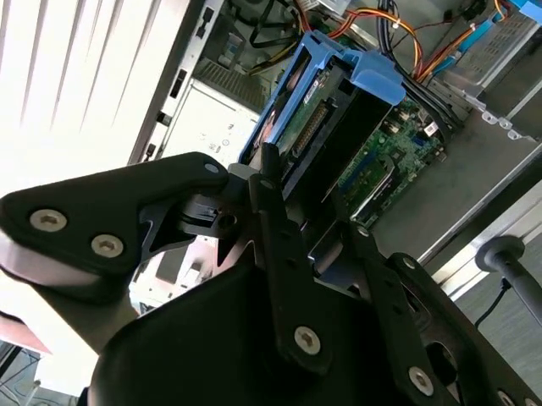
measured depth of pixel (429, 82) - 0.385 m.
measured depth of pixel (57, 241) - 0.064 m.
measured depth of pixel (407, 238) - 0.451 m.
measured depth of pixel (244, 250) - 0.097 m.
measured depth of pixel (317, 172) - 0.133 m.
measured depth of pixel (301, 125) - 0.138 m.
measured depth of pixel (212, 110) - 0.311 m.
